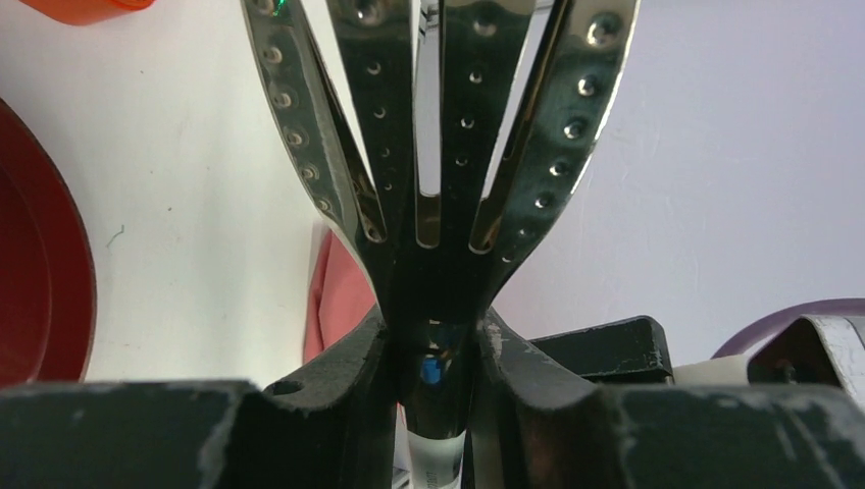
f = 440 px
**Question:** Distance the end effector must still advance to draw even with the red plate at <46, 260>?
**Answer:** 6.9 cm

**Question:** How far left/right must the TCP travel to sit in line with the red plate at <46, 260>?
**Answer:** left 21.6 cm

